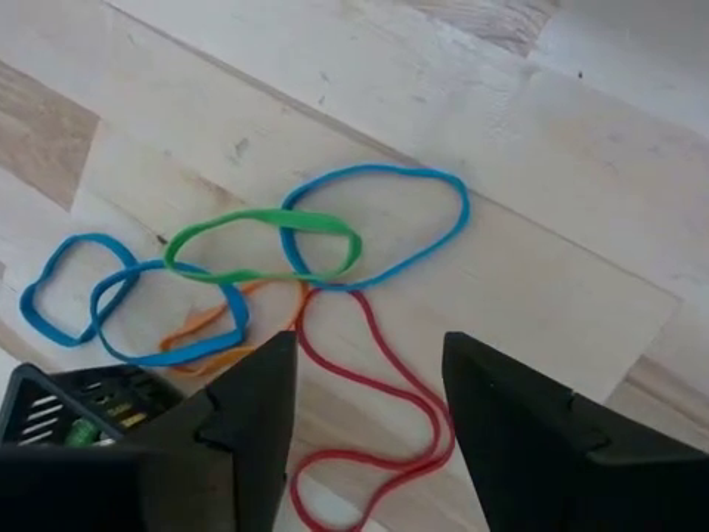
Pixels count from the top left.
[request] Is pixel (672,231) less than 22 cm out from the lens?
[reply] yes
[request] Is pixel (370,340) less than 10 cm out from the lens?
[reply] no
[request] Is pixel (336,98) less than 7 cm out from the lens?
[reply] no
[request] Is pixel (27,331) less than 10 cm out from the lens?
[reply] no
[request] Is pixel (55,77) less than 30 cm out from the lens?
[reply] yes
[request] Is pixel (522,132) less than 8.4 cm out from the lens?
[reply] no
